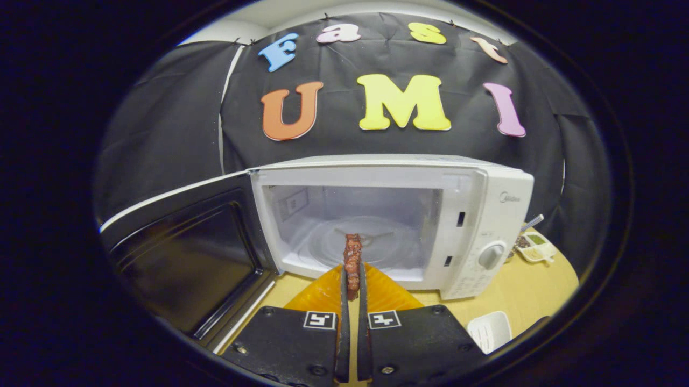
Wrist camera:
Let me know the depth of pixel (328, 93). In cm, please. 58.9 cm.
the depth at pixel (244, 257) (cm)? 23.7 cm.
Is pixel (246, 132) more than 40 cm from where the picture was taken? Yes.
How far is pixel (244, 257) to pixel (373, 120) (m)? 0.632 m.
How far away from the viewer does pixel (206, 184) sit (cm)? 15.9 cm.
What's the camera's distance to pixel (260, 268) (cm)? 27.1 cm.
